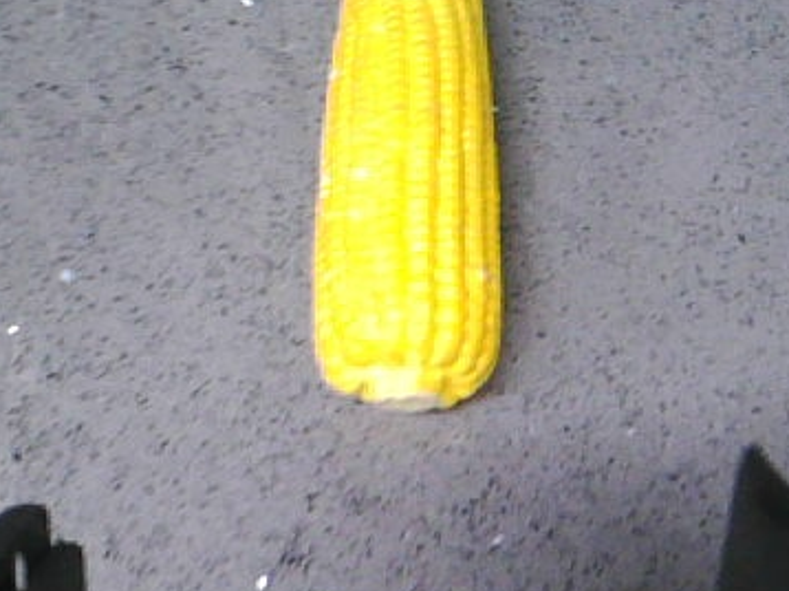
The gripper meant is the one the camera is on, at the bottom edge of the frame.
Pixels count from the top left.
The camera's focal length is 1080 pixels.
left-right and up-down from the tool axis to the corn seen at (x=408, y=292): 0.2 inches right, then 1.1 inches down
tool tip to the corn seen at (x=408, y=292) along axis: 6.2 inches
